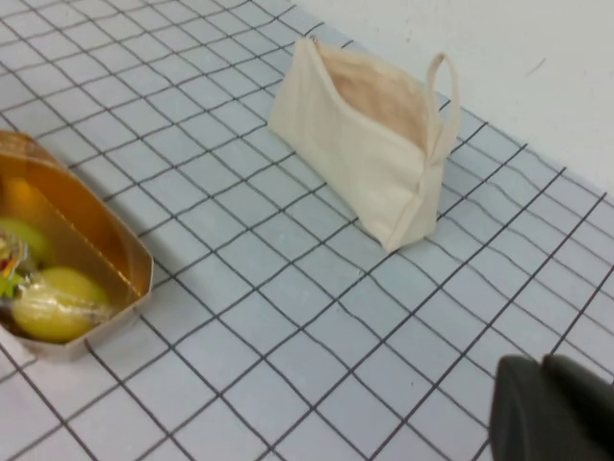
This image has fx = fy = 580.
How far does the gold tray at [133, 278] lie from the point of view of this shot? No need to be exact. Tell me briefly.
The range from the camera to the gold tray at [133, 278] is 39 centimetres.
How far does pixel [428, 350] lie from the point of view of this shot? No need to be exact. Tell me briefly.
The range from the camera to pixel [428, 350] is 44 centimetres.
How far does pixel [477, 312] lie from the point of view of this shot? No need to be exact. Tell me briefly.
The range from the camera to pixel [477, 312] is 48 centimetres.
